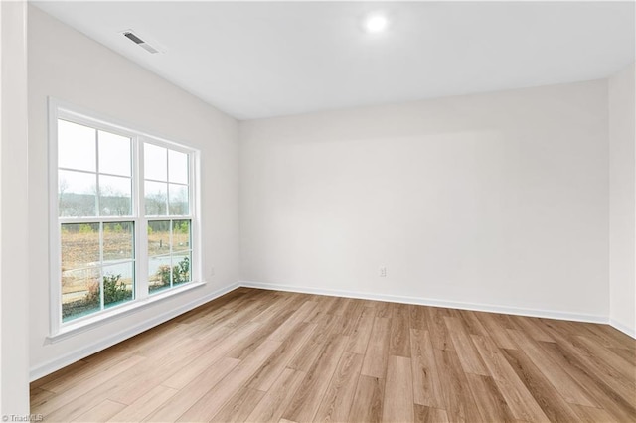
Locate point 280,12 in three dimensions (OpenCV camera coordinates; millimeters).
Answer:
(-273, -1459, 1940)

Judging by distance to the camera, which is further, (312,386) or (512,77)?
(512,77)

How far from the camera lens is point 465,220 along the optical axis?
334cm

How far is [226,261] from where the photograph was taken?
404cm

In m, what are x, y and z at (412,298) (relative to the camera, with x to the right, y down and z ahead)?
(1.26, 1.16, 3.53)

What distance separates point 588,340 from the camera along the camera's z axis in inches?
99.5

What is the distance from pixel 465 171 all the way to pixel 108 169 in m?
3.93

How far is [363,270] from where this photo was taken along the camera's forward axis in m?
3.74

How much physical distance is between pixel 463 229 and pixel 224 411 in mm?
3130

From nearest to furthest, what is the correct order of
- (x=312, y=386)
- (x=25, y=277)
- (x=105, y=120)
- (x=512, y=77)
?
(x=25, y=277) < (x=312, y=386) < (x=105, y=120) < (x=512, y=77)

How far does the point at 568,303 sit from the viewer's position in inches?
119

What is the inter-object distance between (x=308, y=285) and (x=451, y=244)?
2.07 m

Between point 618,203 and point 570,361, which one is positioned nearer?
point 570,361

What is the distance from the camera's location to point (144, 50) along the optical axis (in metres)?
2.40

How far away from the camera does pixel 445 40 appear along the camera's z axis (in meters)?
2.26

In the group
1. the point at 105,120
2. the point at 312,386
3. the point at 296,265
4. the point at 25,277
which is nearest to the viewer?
the point at 25,277

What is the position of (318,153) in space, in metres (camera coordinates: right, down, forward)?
(0.01, -0.87, 3.96)

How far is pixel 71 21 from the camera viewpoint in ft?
6.73

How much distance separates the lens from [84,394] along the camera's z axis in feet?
5.73

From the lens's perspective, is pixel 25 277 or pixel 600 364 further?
pixel 600 364

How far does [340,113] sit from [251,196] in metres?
1.88

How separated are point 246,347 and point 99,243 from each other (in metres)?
1.63

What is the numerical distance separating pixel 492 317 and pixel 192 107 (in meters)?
4.43
